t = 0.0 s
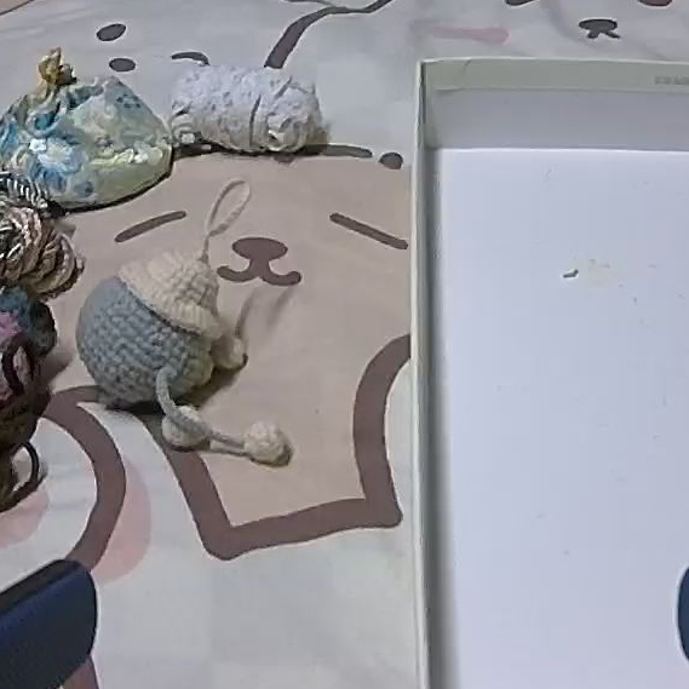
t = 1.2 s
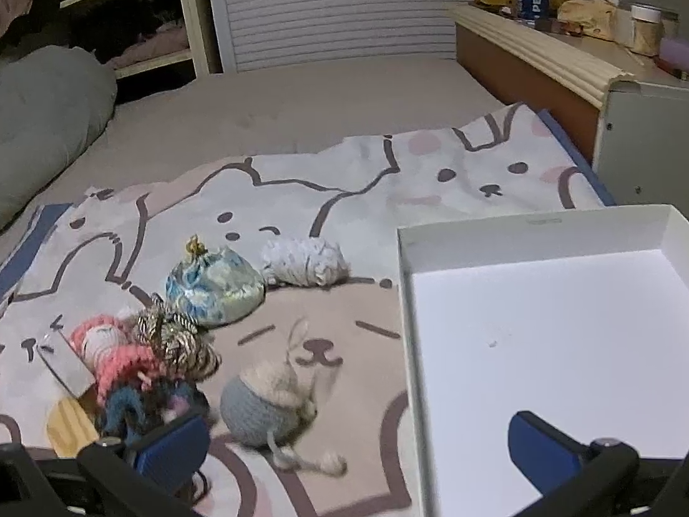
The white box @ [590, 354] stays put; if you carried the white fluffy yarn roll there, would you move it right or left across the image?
right
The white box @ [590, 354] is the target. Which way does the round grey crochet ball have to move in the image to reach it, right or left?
right
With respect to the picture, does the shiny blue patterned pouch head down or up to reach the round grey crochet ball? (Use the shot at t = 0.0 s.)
down
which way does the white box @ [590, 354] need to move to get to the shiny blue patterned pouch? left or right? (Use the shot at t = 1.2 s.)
left
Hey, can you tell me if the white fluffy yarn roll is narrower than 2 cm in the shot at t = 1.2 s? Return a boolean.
false
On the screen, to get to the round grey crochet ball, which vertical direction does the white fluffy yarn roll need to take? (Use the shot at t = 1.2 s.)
down
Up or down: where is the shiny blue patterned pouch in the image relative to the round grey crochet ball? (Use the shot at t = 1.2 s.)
up
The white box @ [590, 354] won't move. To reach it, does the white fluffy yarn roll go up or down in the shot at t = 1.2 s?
down
